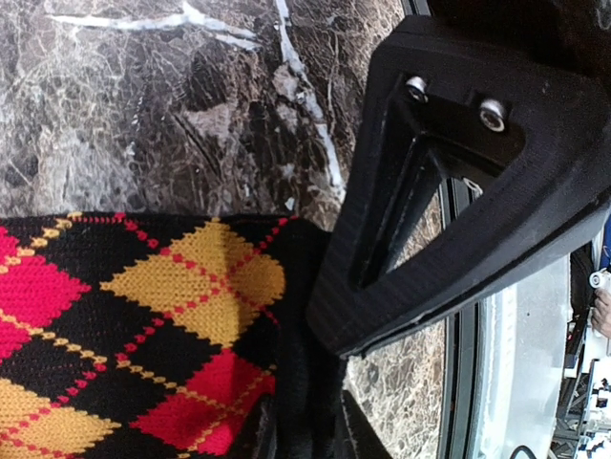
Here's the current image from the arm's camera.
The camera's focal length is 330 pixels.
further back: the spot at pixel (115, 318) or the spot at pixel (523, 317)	spot at pixel (523, 317)
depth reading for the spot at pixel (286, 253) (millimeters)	95
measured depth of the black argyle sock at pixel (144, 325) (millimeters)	72
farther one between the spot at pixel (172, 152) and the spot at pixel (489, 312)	spot at pixel (489, 312)
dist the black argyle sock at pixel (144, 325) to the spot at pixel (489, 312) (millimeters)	212
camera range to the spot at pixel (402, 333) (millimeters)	74
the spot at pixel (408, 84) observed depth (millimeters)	68
